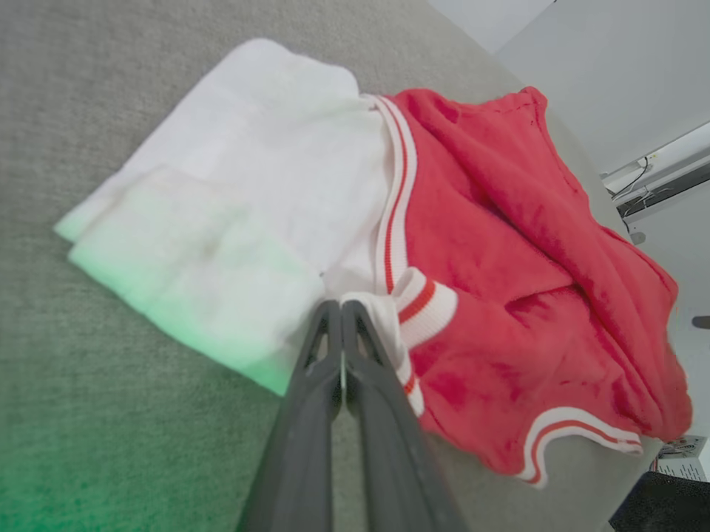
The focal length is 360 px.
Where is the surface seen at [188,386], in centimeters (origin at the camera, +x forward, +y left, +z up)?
(9.4, 4.4, -3.2)

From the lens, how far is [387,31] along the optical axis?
0.235 meters

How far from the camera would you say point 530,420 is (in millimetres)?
187

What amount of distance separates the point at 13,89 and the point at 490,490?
0.753ft

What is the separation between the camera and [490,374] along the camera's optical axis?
0.166m

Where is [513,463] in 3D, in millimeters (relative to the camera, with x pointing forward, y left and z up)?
(173, -74, -93)

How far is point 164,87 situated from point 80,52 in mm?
25

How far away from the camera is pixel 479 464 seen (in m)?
0.169

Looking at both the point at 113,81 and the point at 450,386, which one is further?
the point at 450,386

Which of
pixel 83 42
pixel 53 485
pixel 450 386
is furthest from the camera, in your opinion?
pixel 450 386

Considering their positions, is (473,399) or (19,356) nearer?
(19,356)

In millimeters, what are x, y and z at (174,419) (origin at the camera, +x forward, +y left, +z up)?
(91, 46, -39)

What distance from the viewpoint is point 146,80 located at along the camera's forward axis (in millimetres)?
113

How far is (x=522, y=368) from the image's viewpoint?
17.2cm

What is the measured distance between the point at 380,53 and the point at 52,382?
8.88 inches

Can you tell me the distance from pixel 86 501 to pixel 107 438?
13 mm

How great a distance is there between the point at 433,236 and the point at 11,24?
168 mm

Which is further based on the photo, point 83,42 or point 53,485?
point 83,42

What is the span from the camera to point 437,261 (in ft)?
0.563

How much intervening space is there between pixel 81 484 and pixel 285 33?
0.601 feet

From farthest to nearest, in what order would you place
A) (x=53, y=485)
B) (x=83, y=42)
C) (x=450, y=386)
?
(x=450, y=386) → (x=83, y=42) → (x=53, y=485)

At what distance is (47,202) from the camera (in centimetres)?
8.6

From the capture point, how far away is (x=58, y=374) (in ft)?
0.258
